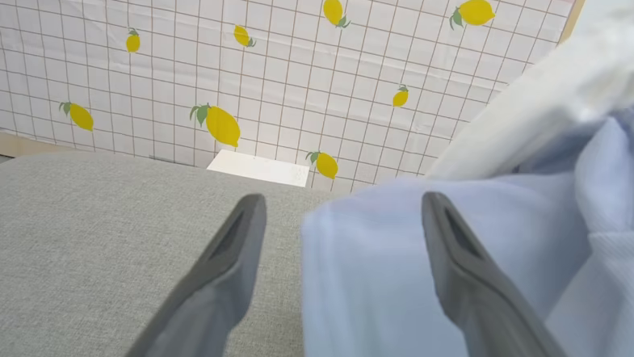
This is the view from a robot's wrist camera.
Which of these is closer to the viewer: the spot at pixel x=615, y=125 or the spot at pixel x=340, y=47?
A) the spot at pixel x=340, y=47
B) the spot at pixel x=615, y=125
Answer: B) the spot at pixel x=615, y=125
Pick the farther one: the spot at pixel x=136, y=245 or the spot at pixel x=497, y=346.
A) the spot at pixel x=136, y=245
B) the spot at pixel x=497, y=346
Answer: A) the spot at pixel x=136, y=245
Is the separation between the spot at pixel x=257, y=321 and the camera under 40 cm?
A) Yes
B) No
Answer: A) Yes
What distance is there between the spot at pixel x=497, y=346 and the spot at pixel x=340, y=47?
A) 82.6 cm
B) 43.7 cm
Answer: A) 82.6 cm
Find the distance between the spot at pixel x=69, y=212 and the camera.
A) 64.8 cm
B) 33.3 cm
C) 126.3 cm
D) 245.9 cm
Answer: B) 33.3 cm
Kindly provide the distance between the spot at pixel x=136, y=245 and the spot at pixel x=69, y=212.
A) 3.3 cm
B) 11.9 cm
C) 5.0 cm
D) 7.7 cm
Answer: D) 7.7 cm
